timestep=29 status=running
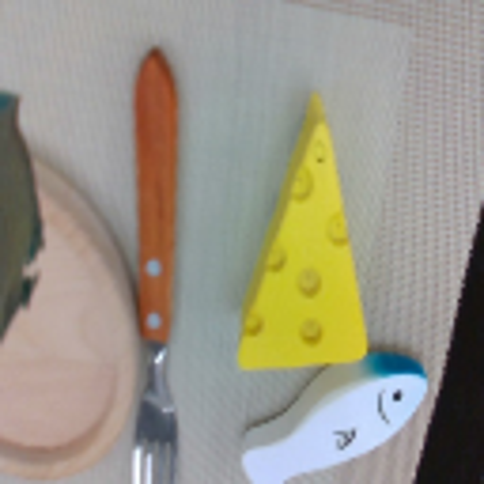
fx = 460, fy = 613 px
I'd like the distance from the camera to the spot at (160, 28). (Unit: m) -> 0.153
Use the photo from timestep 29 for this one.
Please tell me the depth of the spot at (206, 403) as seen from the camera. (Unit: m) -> 0.200
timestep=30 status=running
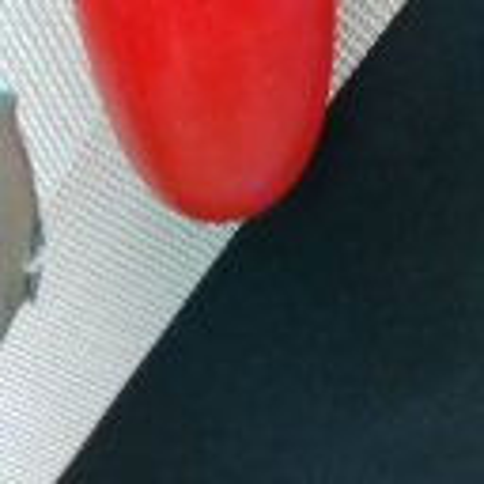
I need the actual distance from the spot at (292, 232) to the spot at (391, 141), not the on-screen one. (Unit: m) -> 0.031
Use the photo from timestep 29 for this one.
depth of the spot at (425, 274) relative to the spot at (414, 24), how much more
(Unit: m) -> 0.028
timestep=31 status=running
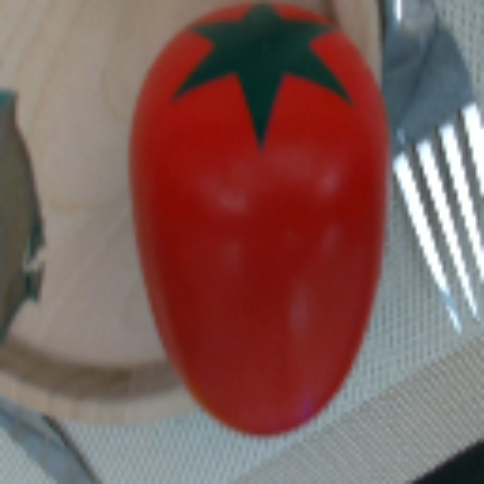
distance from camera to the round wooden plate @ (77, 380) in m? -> 0.140
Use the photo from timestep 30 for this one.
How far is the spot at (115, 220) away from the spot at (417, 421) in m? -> 0.106
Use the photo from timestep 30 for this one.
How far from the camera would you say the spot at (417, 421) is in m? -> 0.151
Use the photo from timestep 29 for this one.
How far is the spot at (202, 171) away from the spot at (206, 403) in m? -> 0.078
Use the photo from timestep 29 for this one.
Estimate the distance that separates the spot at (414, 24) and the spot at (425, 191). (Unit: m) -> 0.045
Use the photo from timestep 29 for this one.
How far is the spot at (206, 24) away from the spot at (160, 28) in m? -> 0.015
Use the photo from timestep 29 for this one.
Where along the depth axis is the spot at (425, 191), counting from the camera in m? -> 0.172
